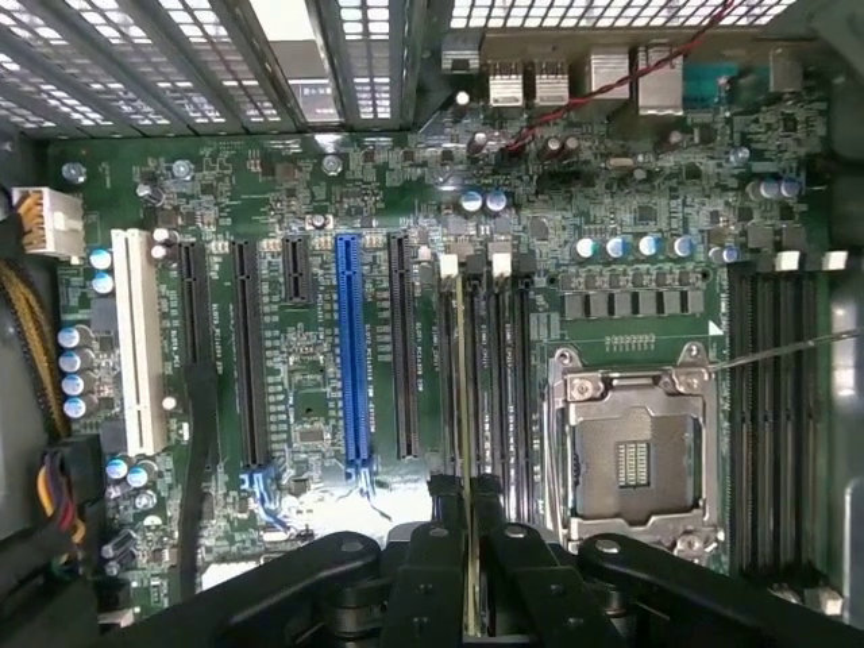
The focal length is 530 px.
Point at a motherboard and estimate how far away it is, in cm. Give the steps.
Position in the image: (316, 323)
Opposite edges: (67, 370), (746, 315)
Size in pixels = √((746 - 67)² + (370 - 315)²) = 681 px
Real size ≈ 27.7 cm
Distance from the camera = focal length × real size / size in pixels = 530 × 27.7 / 681 = 21.6 cm
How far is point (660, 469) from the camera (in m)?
0.227
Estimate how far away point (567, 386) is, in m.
0.220
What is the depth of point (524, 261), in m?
0.203
